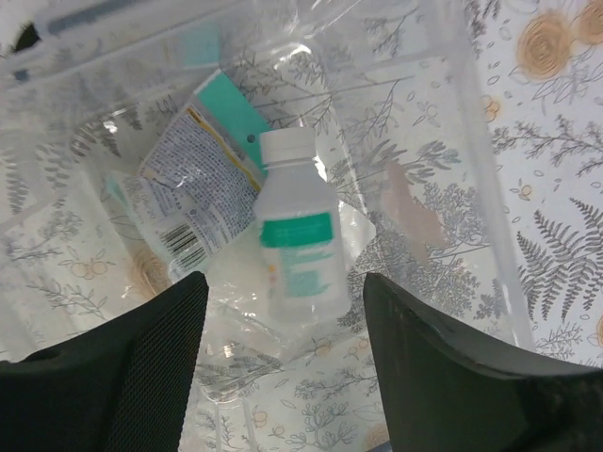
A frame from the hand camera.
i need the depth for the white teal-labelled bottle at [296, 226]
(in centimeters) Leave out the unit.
20.1
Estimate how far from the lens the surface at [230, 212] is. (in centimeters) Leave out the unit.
21.6
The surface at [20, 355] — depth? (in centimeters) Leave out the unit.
23.7
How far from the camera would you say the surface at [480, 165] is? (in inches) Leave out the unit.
10.9
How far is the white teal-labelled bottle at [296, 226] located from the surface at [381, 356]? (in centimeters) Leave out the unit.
9.1
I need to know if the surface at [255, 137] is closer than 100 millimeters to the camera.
No
